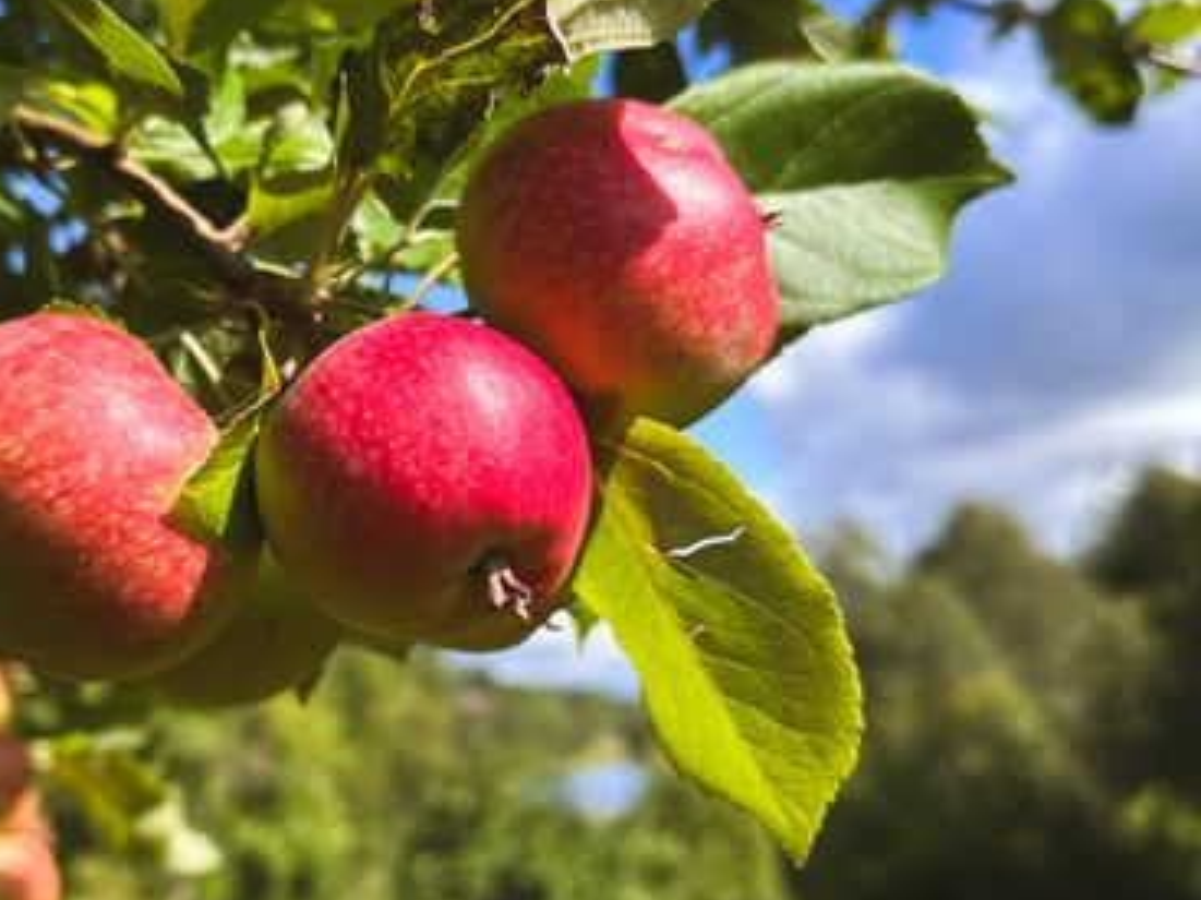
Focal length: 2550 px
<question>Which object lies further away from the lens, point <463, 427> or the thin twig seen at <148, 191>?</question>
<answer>The thin twig seen at <148, 191>, I'd say.</answer>
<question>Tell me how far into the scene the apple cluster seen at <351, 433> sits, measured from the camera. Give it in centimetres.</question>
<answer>The apple cluster seen at <351, 433> sits about 40.5 centimeters away.</answer>
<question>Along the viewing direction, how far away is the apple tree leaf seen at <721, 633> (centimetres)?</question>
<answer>43.7 centimeters, roughly.</answer>
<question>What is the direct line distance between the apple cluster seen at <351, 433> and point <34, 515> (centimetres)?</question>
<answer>Somewhere around 5.4 centimeters.</answer>
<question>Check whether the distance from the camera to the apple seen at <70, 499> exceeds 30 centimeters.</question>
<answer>Yes</answer>
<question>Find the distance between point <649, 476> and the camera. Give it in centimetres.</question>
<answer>That's 43.6 centimeters.</answer>
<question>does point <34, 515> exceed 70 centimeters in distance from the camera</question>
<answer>No</answer>
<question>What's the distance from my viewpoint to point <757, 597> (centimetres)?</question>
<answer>Around 43.1 centimeters.</answer>
